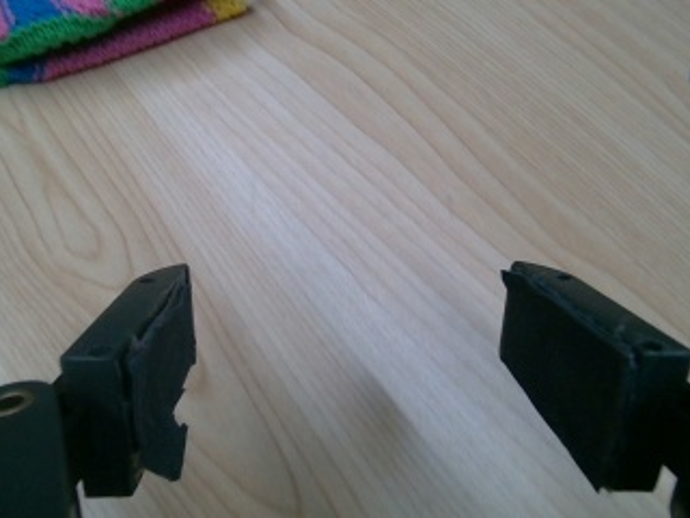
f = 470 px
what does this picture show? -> it shows an open dark gripper over a light wood-grain surface, with part of a multicolored cloth at the top left.
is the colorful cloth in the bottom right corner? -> no, the colorful cloth is in the top left corner.
Which of the spot at pixel (x=568, y=279) and the spot at pixel (x=111, y=296) is at the front, depth-wise? -> Of the spot at pixel (x=568, y=279) and the spot at pixel (x=111, y=296), the shallower in depth is the spot at pixel (x=568, y=279).
91 millimeters — is the spot at pixel (x=617, y=339) closer than that to the camera? -> Yep.
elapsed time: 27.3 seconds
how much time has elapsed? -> 27.3 seconds have elapsed.
which of the spot at pixel (x=326, y=372) and the spot at pixel (x=609, y=44) does the camera see from farther away -> Of the spot at pixel (x=326, y=372) and the spot at pixel (x=609, y=44), the more remote from the camera is the spot at pixel (x=609, y=44).
ok so the spot at pixel (x=309, y=113) and the spot at pixel (x=268, y=342), which one is further away from the camera in this shot -> In this photo, of the spot at pixel (x=309, y=113) and the spot at pixel (x=268, y=342), the more distant one is the spot at pixel (x=309, y=113).
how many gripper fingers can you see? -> two gripper fingers
